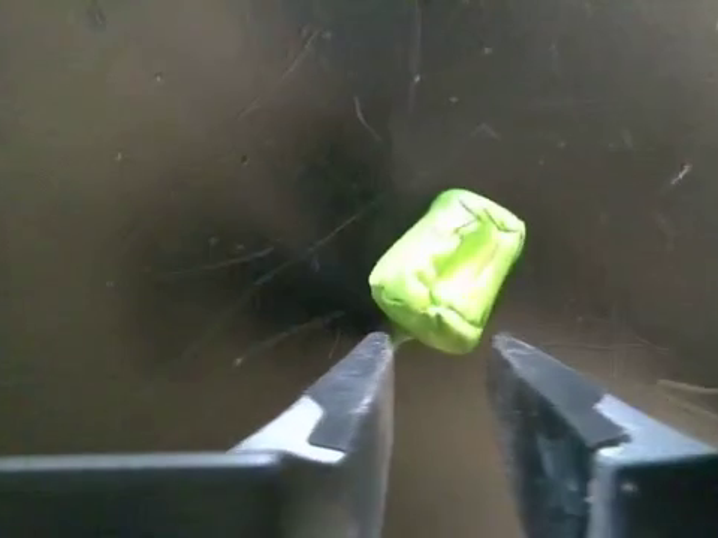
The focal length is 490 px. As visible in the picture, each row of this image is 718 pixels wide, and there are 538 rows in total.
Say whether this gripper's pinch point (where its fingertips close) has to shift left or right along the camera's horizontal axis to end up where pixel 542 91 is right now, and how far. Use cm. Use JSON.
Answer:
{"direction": "right", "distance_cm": 2.4}

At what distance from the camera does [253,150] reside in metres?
0.11

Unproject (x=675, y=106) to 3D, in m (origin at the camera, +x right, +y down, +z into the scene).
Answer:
(0.080, -0.041, 0.116)

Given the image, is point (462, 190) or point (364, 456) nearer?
point (364, 456)

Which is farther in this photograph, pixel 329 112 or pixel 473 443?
pixel 473 443

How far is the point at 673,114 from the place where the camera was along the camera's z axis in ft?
0.38

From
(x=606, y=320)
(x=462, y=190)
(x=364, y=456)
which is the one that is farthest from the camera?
(x=606, y=320)

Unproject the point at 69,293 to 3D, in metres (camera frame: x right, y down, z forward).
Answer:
(-0.067, 0.006, 0.118)

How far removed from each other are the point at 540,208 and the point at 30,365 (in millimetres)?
129

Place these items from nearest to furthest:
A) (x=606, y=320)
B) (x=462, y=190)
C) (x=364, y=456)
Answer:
(x=364, y=456), (x=462, y=190), (x=606, y=320)

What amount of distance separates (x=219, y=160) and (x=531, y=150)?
0.244ft

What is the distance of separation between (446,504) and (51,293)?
11.6 cm

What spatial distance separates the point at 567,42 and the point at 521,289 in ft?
0.20

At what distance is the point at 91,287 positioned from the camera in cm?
11.8

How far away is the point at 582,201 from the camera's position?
0.12 m

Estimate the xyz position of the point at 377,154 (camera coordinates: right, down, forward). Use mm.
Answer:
(5, -27, 115)

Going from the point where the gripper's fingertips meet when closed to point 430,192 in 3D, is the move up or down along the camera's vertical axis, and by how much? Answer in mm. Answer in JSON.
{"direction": "up", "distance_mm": 38}

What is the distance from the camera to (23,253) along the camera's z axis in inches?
4.56

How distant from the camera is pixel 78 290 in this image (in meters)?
0.12

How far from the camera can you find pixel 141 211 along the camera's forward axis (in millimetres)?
115

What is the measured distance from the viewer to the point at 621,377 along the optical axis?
0.13 m

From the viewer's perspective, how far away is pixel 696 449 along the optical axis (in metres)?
0.06

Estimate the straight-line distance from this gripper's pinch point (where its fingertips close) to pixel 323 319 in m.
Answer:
0.03

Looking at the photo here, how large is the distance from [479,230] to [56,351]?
0.337ft

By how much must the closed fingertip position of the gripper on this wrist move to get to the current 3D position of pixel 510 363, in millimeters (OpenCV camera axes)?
(7, -2, -22)

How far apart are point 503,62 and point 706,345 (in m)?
0.10
